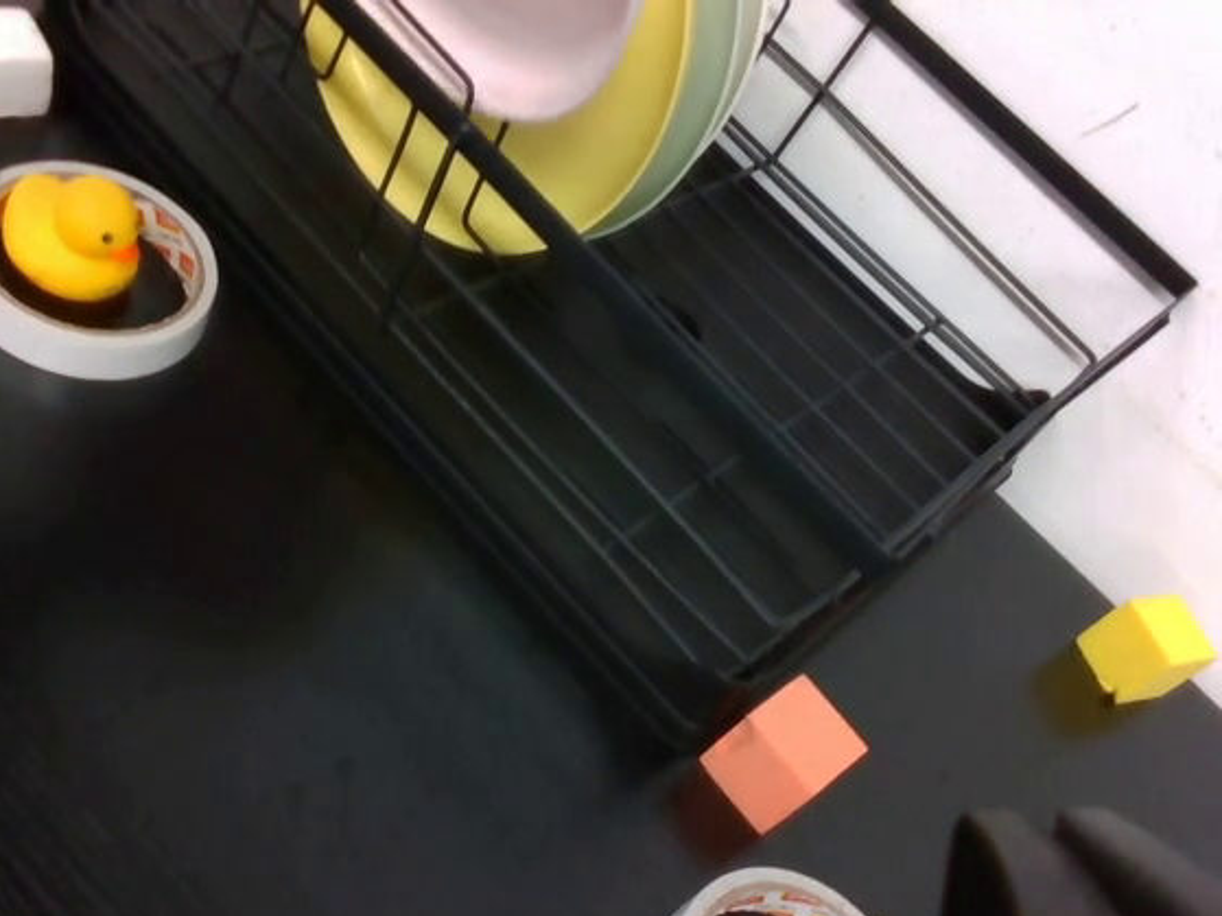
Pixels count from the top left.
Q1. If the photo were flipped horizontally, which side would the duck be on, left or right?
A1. right

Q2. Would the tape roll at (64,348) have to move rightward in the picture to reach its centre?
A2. yes

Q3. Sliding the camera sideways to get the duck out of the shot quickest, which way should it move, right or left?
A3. right

